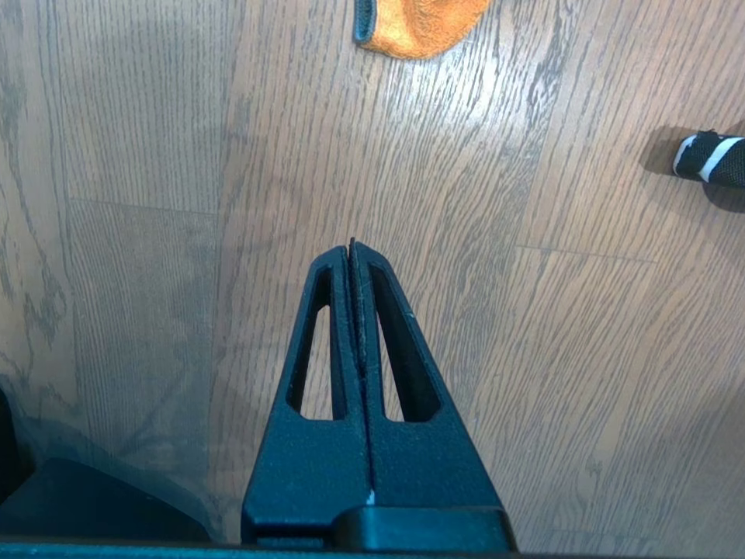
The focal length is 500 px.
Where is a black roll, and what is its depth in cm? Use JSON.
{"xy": [737, 163], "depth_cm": 32.6}
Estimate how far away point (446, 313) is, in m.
0.454
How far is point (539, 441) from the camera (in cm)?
50.8
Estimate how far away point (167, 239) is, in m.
0.431
